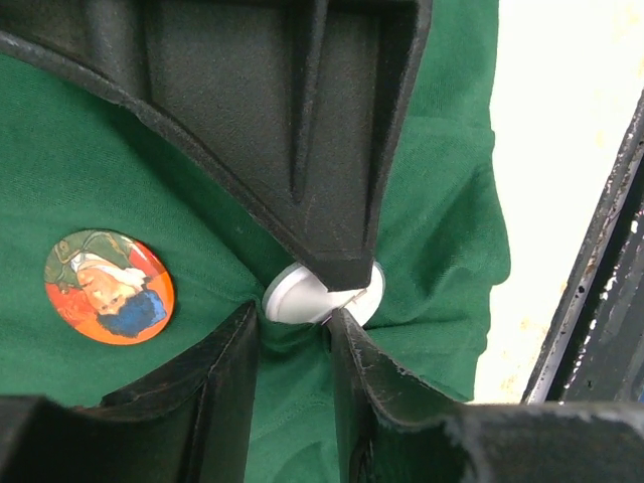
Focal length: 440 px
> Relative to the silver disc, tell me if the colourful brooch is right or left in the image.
left
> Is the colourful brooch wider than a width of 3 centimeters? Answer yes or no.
yes
